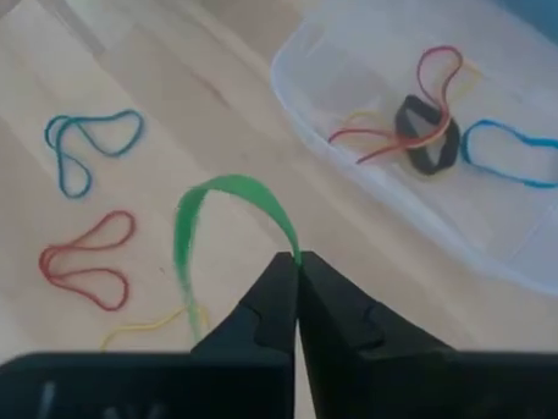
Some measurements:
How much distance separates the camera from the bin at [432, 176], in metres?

0.285 metres

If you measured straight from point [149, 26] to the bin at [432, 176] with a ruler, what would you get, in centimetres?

25.4 centimetres

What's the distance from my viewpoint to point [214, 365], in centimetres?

3.4 centimetres

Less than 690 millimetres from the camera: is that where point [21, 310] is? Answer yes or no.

Yes

